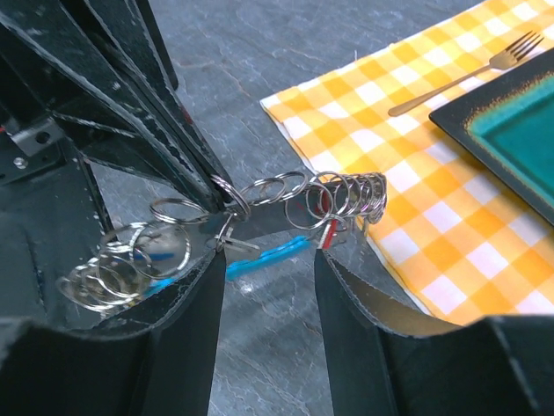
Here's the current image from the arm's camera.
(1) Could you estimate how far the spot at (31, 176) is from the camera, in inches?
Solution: 12.9 inches
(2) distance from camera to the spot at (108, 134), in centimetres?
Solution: 14.8 centimetres
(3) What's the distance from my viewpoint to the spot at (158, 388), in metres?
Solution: 0.063 metres
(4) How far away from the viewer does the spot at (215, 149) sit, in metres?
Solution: 0.346 metres
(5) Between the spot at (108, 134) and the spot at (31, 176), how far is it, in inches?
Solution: 9.5 inches
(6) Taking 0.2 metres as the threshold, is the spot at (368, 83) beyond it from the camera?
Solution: yes
